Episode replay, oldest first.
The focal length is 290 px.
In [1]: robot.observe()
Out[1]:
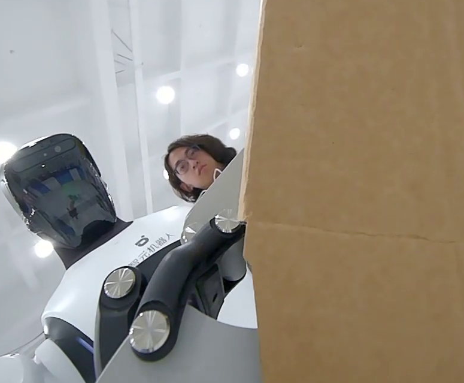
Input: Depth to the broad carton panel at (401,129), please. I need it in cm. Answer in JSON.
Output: {"answer_cm": 6.0}
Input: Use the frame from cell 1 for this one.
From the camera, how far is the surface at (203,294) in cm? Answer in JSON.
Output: {"answer_cm": 8.5}
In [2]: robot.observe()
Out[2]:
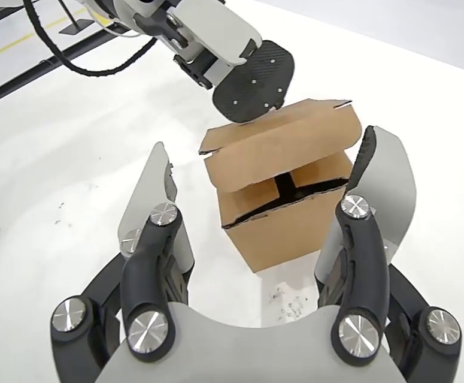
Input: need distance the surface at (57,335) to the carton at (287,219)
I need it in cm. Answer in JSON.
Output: {"answer_cm": 12.9}
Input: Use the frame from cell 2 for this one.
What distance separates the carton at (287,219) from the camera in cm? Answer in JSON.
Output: {"answer_cm": 18.4}
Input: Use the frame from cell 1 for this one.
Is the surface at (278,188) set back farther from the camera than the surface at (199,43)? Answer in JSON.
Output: {"answer": false}
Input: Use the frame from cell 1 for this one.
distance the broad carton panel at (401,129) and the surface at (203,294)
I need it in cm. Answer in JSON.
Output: {"answer_cm": 6.6}
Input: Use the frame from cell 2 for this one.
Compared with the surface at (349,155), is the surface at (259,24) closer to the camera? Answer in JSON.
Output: {"answer": false}
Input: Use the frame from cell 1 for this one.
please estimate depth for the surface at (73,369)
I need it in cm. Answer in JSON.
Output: {"answer_cm": 43.1}
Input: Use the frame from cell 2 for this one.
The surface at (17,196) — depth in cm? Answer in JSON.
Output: {"answer_cm": 36.7}
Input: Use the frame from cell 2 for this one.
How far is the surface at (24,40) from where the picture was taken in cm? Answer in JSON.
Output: {"answer_cm": 243.6}
